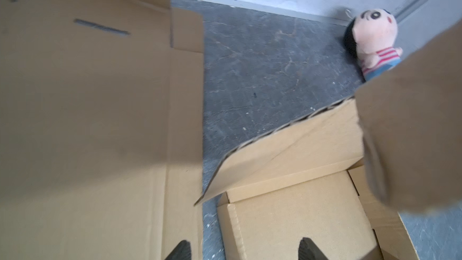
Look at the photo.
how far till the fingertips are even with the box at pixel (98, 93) 15.5cm
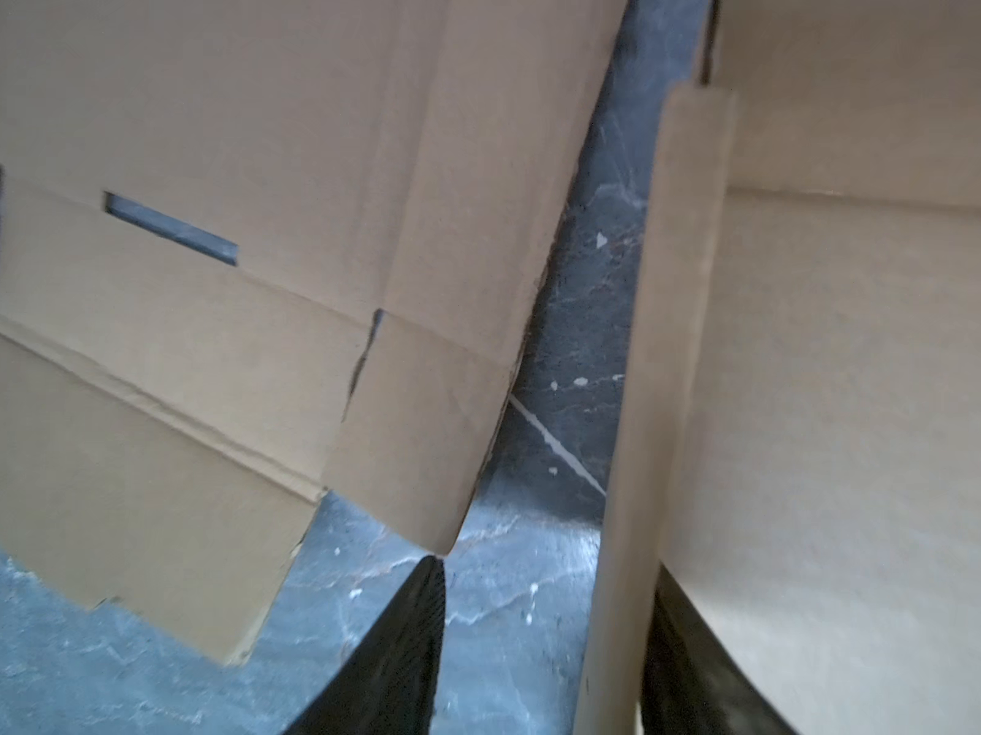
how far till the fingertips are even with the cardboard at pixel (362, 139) 6.2cm
